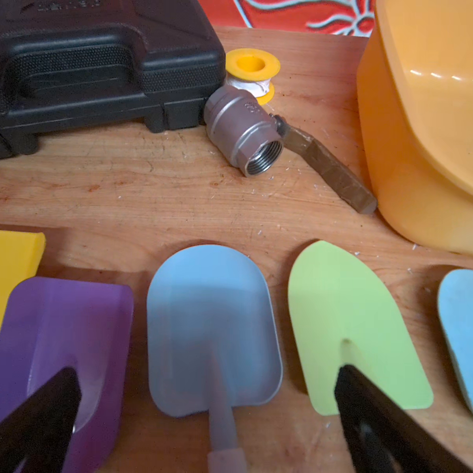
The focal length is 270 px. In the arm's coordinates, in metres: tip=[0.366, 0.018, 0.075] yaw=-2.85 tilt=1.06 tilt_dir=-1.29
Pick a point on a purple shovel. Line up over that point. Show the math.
Purple shovel: at (66, 326)
Going straight down, the gripper lands at: (203, 390)
Offset right in the image: about -0.073 m
Offset up in the image: about 0.027 m
Image right, in the arm's axes = (cos(yaw), sin(yaw)) = (cos(-2.85), sin(-2.85)) = (-0.958, -0.287)
Image up, in the arm's axes = (-sin(yaw), cos(yaw)) = (0.287, -0.958)
Move = offset right * image right + offset up * image up = -0.073 * (-0.958, -0.287) + 0.027 * (0.287, -0.958) = (0.078, -0.005) m
Target = tip + move = (0.366, 0.018) + (0.078, -0.005) = (0.444, 0.013) m
Distance to move = sqrt(0.078^2 + (-0.005)^2) = 0.078 m
Lined up before the move (within 0.02 m)? 0.078 >= 0.02, so no
